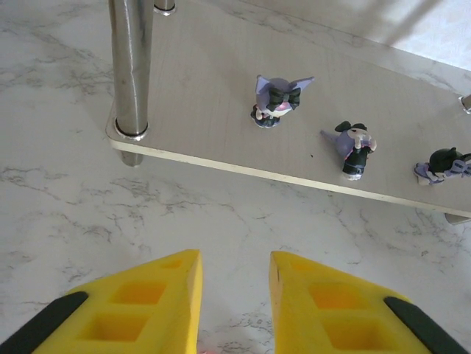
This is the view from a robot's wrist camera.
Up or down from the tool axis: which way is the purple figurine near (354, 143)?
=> To aim directly at the purple figurine near (354, 143), the end effector must shift, in its own frame, down.
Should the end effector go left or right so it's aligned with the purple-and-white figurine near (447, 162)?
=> The answer is right.
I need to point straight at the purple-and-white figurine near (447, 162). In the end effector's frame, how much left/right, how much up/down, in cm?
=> The gripper should go 22.3 cm to the right and 6.6 cm down.
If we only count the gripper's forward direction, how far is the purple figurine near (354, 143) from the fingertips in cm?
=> 19.9 cm.
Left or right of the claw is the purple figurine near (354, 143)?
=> Confirmed: right.
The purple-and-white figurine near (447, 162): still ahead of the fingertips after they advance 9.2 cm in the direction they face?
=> yes
